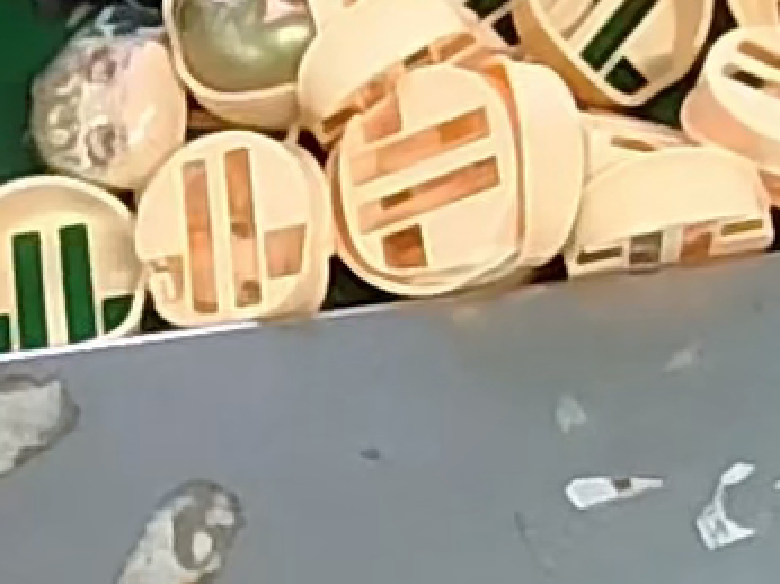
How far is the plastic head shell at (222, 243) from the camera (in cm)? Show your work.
Opposite edges: (134, 231), (334, 231)
Actual span ≈ 5.6 cm
Apparent span = 334 - 134 = 200 px
Focal length ≈ 1480 px
Distance = focal length · actual span / apparent span = 1480 · 5.6 / 200 = 41.4 cm
